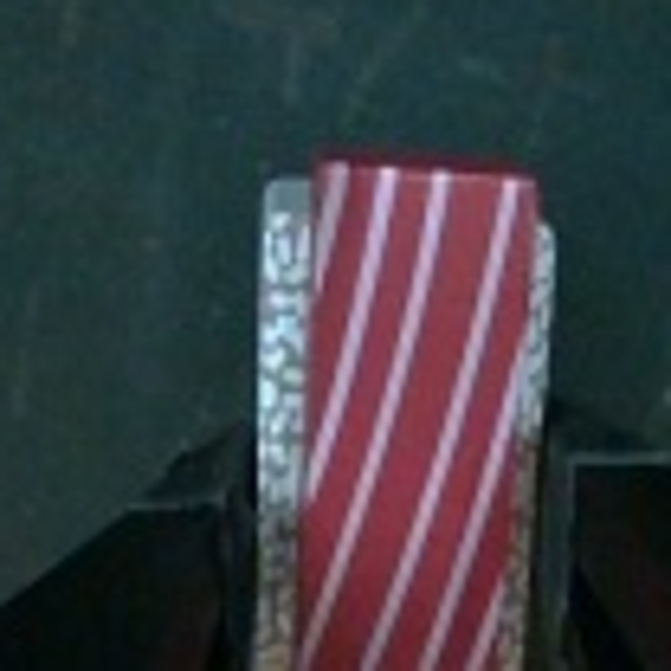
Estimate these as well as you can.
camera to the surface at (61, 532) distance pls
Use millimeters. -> 185 mm
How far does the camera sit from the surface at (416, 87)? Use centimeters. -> 17.3 cm
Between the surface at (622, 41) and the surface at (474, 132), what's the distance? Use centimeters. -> 2.7 cm
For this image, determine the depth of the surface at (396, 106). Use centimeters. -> 17.4 cm
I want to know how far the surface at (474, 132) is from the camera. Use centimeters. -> 17.3 cm
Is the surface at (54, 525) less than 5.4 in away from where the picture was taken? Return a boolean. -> false
